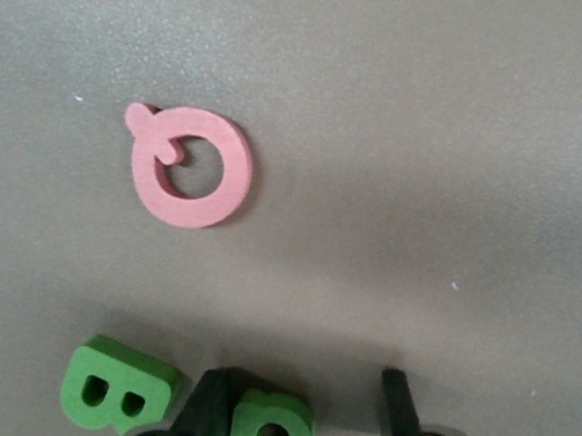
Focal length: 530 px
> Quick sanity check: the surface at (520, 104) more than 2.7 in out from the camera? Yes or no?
yes
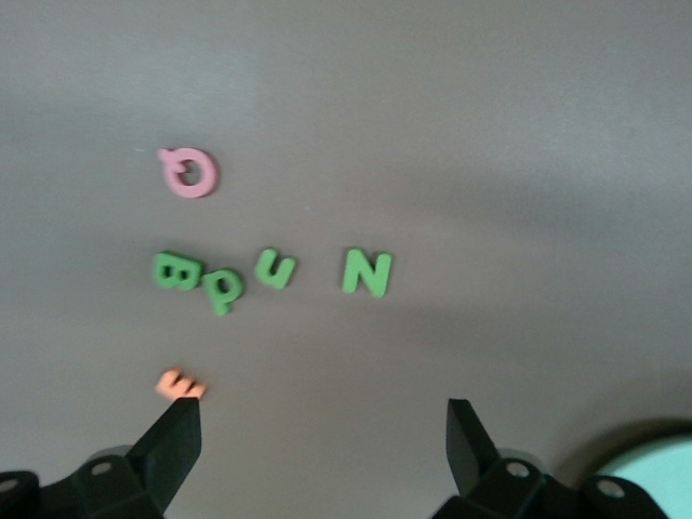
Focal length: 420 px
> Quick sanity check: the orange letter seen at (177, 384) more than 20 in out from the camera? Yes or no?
no
